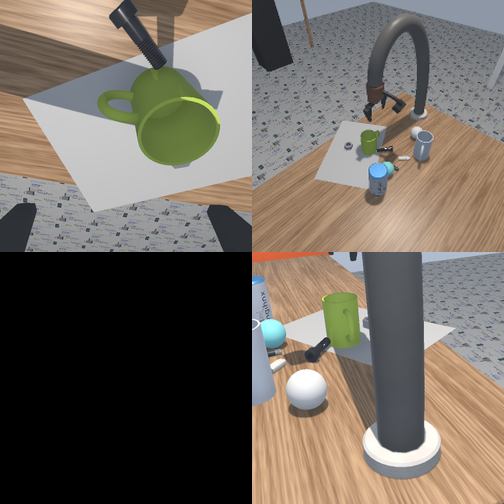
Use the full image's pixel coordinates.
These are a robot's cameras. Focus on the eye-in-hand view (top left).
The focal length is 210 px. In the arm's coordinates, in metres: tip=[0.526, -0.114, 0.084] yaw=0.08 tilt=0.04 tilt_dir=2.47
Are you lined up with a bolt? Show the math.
Bolt: pixel (137, 32)
Spot straight below the gripper: (118, 117)
Gap right in the picture ≈ 0.015 m
Gap up in the picture ≈ 0.061 m
Picture right, in the arm's axes = (cos(yaw), sin(yaw)) = (cos(0.08), sin(0.08)) = (0.997, 0.080)
Picture up, in the arm's axes = (-sin(yaw), cos(yaw)) = (-0.080, 0.997)
Move = gap right · picture right + gap up · picture up = 0.015 · (0.997, 0.080) + 0.061 · (-0.080, 0.997) = (0.010, 0.062) m
Goal = tip + move = (0.526, -0.114) + (0.010, 0.062) = (0.536, -0.052) m
Distance to move = √(0.010² + 0.062²) = 0.063 m
Lined up (within 0.02 m)? 0.063 ≥ 0.02, so no
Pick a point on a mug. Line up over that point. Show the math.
Mug: pixel (170, 123)
Spot straight below the gripper: (118, 117)
Gap right in the picture ≈ 0.063 m
Gap up in the picture ≈ -0.034 m
Picture right, in the arm's axes = (cos(yaw), sin(yaw)) = (cos(0.08), sin(0.08)) = (0.997, 0.080)
Picture up, in the arm's axes = (-sin(yaw), cos(yaw)) = (-0.080, 0.997)
Move = gap right · picture right + gap up · picture up = 0.063 · (0.997, 0.080) + (-0.034) · (-0.080, 0.997) = (0.066, -0.029) m
Goal = tip + move = (0.526, -0.114) + (0.066, -0.029) = (0.592, -0.143) m
Distance to move = √(0.066² + (-0.029)²) = 0.072 m
Lined up before moving (within 0.02 m)? 0.072 ≥ 0.02, so no
